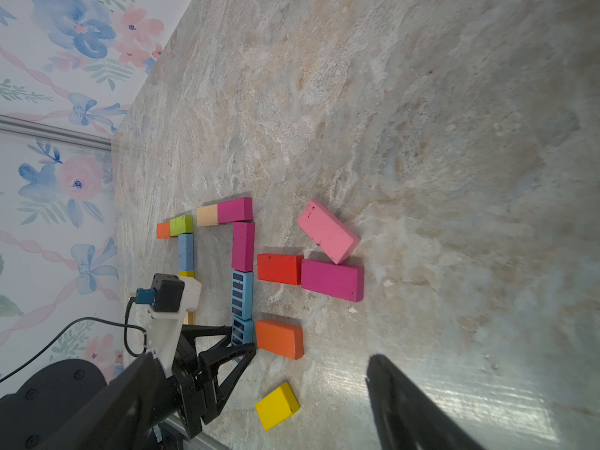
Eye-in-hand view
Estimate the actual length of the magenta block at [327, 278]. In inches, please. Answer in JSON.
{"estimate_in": 2.5}
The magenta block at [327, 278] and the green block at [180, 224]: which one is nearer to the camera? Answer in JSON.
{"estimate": "magenta block"}
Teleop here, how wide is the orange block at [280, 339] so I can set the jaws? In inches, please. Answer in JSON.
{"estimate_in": 1.4}
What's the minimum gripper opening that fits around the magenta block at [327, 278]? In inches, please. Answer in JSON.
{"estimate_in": 1.1}
